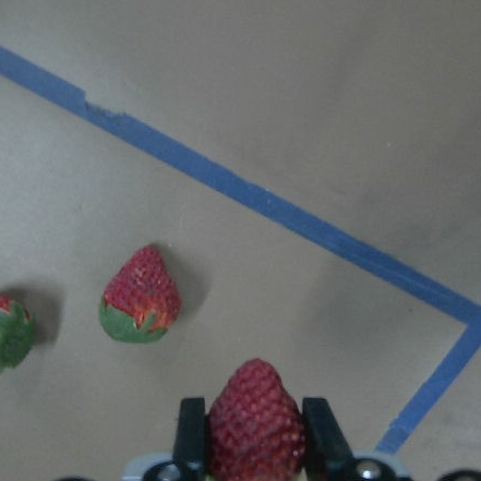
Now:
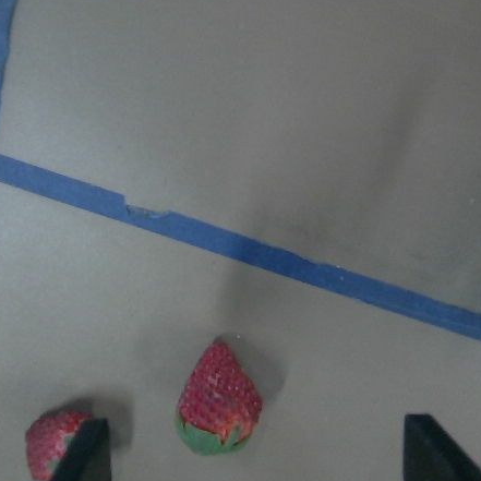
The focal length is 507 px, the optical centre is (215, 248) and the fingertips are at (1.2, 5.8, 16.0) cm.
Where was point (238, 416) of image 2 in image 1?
[156, 305]
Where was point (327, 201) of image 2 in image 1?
[265, 126]
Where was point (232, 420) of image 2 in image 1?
[150, 307]
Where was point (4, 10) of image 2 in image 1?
out of view
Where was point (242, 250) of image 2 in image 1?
[184, 160]
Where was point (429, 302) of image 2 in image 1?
[342, 235]
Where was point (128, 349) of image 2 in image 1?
[66, 244]
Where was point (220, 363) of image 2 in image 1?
[149, 261]
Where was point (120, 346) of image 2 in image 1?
[60, 240]
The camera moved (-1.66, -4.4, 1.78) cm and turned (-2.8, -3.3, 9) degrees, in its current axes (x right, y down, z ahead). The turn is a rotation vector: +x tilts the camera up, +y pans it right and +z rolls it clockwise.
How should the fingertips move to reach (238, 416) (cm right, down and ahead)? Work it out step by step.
Same point in image 1: (156, 305)
Lens distortion: small
Corrected for the turn = (156, 305) rotated by (2.8, 3.3, -9) degrees = (193, 286)
Parallax in y = 286 - 416 = -130 px
Pixels from centre = 286 - 248 = 38 px
Depth = (focal length * move down - pixels from centre * move ahead) / parallax = (507 * (-4.4) - 38 * 1.78) / (-130) = (-2230.8 - 67.64) / (-130) = -2298.44 / (-130) = 17.7 cm
Right of the camera = (x - centre x) * depth / focal length = (238 - 215) * 17.7 / 507 = 0.8 cm
Down from the camera = (y - centre y) * depth / focal length = (416 - 248) * 17.7 / 507 = 5.9 cm
Offset = (right, down, depth) - fingertips = (0.8, 5.9, 17.7) - (1.2, 5.8, 16.0) = (-0.4, 0.1, 1.7) cm
Between the fingers? no
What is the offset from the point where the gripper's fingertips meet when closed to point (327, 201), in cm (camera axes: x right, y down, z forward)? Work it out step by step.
Same point in image 1: (265, 126)
Lens distortion: small
Corrected for the turn = (265, 126) rotated by (2.8, 3.3, -9) degrees = (273, 90)
Parallax in y = 90 - 201 = -111 px
Pixels from centre = 90 - 248 = -158 px
Depth = (focal length * move down - pixels from centre * move ahead) / parallax = (507 * (-4.4) - (-158) * 1.78) / (-111) = (-2230.8 - (-281.24)) / (-111) = -1949.56 / (-111) = 17.6 cm
Right of the camera = (x - centre x) * depth / focal length = (327 - 215) * 17.6 / 507 = 3.9 cm
Down from the camera = (y - centre y) * depth / focal length = (201 - 248) * 17.6 / 507 = -1.6 cm
Offset = (right, down, depth) - fingertips = (3.9, -1.6, 17.6) - (1.2, 5.8, 16.0) = (2.7, -7.4, 1.6) cm
Between the fingers? no
